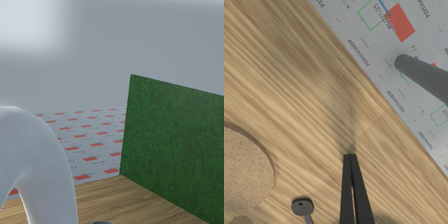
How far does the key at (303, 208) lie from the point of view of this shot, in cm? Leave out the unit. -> 18.2
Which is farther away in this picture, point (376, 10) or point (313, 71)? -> point (376, 10)
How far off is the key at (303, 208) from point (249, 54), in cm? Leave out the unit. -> 14.9
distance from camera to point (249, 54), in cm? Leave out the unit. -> 12.3
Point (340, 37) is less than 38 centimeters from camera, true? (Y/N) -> N
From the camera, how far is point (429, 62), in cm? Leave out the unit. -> 99.2
